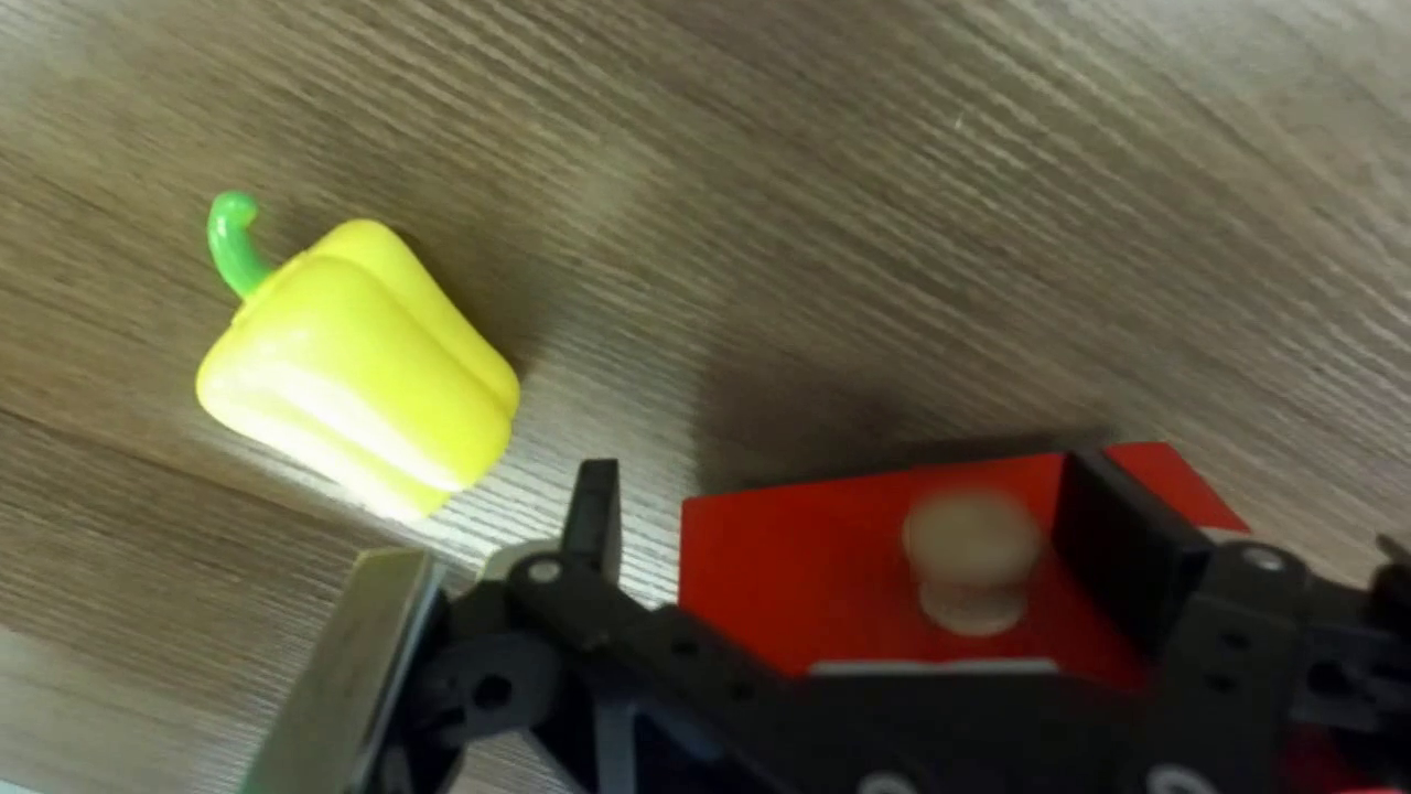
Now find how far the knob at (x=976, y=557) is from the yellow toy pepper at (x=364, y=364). about 4.9 in
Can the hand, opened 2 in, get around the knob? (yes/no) yes
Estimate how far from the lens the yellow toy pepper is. about 6.2 in
